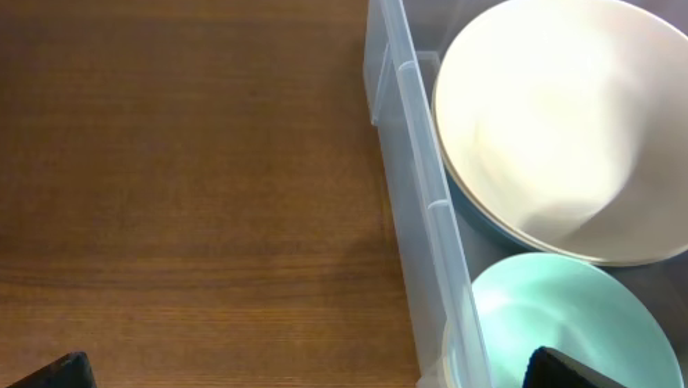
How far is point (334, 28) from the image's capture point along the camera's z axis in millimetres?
443

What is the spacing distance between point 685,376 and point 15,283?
437mm

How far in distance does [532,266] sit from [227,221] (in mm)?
209

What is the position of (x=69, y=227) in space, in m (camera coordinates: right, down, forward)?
(-0.202, 0.025, 0.316)

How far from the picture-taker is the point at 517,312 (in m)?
0.296

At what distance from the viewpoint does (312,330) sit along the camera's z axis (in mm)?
301

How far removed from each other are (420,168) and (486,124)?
0.169 meters

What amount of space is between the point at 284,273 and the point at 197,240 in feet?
0.227

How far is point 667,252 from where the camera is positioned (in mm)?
281

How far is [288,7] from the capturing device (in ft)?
1.479

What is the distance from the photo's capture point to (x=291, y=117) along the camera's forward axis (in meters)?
0.386

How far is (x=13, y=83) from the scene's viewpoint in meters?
0.374

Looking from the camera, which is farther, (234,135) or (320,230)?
(234,135)

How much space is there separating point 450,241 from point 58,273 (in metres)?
0.270

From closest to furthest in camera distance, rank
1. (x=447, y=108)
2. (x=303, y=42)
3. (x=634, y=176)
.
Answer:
(x=447, y=108) → (x=634, y=176) → (x=303, y=42)

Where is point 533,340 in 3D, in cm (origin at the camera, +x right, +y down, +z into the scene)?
(12.2, 9.5, 29.3)

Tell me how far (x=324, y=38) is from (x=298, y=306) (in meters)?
0.260

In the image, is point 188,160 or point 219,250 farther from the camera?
point 188,160

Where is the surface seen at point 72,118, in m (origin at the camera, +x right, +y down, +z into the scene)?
(-0.227, -0.063, 0.363)

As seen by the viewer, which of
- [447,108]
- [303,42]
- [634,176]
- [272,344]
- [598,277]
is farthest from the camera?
[303,42]

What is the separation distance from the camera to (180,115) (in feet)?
1.230

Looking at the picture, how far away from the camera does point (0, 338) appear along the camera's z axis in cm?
27.5

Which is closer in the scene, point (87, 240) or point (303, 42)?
point (87, 240)
